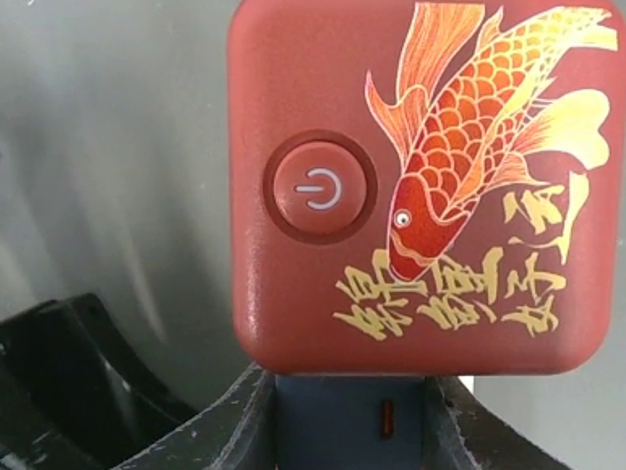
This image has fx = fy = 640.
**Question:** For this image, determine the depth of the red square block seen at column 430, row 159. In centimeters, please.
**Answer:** Somewhere near 9.1 cm.

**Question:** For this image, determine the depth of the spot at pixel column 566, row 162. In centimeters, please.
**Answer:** Somewhere near 8.9 cm.

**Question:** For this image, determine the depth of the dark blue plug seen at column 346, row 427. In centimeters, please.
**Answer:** Somewhere near 9.6 cm.

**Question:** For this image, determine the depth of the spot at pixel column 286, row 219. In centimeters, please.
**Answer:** Somewhere near 9.3 cm.

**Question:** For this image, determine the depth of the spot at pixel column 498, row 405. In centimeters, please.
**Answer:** Somewhere near 18.8 cm.

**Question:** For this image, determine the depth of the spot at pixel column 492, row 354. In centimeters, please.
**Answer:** Somewhere near 9.2 cm.

